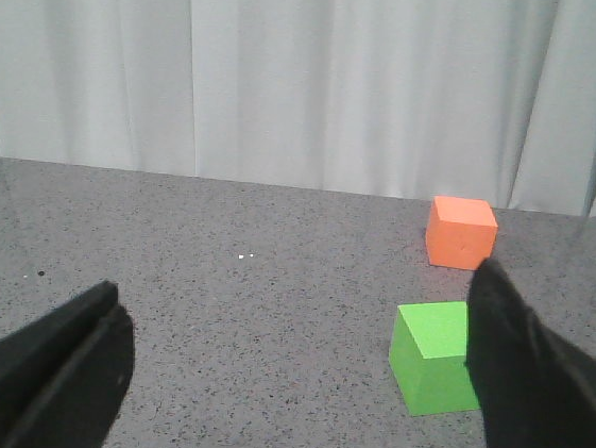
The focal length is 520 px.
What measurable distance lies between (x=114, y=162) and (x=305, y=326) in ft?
1.371

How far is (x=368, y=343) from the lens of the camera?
48.0cm

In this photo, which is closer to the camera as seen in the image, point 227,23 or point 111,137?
point 227,23

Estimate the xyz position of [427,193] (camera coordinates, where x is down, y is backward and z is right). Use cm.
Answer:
(-4.3, -72.5, 18.2)

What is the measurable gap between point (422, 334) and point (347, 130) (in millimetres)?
357

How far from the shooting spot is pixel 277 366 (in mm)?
451

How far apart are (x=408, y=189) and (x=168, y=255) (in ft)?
1.120

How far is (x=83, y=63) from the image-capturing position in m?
0.687

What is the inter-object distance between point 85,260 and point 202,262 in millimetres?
122

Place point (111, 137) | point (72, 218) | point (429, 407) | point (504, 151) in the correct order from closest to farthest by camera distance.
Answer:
1. point (429, 407)
2. point (72, 218)
3. point (504, 151)
4. point (111, 137)

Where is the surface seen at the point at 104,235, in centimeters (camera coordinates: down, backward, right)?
(1.3, -60.8, -22.2)

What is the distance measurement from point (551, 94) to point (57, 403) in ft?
2.216

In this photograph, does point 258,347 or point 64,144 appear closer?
point 258,347

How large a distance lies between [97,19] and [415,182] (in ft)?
1.521

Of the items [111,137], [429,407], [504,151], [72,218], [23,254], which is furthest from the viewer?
[111,137]

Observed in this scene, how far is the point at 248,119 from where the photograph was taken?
2.287 feet

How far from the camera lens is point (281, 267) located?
0.572 metres

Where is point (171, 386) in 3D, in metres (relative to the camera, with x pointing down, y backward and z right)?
(0.130, -0.427, -0.101)

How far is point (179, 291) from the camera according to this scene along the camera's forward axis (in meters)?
0.530

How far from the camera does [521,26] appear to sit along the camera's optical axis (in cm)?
60.6

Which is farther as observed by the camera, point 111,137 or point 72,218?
point 111,137

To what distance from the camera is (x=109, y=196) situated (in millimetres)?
686

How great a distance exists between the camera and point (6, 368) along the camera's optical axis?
0.068 metres
